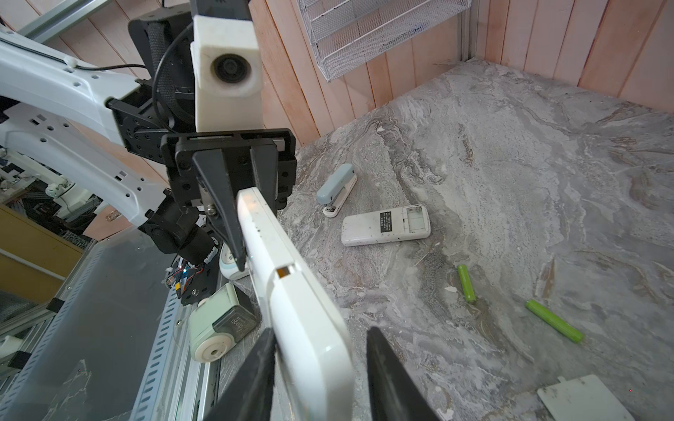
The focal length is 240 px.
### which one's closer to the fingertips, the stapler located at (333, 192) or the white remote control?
The white remote control

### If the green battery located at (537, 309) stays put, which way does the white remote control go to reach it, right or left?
Right

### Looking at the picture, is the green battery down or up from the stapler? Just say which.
Down

